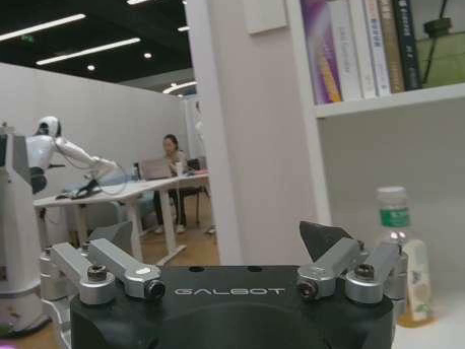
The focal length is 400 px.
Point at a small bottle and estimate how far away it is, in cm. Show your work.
Pixel: (392, 197)
Opposite edges: (392, 187), (420, 325)
Apparent size = √((420 − 392)² + (325 − 187)²) = 141 px
Actual size ≈ 20.5 cm
Distance = focal length × actual size ÷ apparent size = 400 × 20.5 ÷ 141 = 58.2 cm
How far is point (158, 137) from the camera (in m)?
6.590
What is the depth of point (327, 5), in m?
0.656
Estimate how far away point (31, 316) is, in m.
2.507
